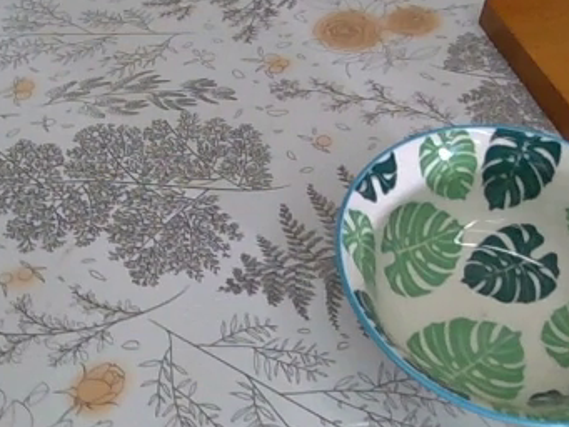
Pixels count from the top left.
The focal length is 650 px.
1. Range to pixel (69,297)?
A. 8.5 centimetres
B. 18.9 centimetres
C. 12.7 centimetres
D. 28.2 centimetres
D. 28.2 centimetres
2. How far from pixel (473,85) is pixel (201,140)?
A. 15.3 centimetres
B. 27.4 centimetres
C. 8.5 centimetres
A. 15.3 centimetres
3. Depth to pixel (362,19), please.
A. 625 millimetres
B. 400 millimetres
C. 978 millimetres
B. 400 millimetres
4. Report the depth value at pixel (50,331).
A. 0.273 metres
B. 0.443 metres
A. 0.273 metres
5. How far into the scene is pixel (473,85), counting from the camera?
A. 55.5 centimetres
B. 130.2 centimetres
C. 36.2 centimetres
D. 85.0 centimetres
C. 36.2 centimetres
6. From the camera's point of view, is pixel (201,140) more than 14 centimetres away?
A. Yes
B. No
A. Yes
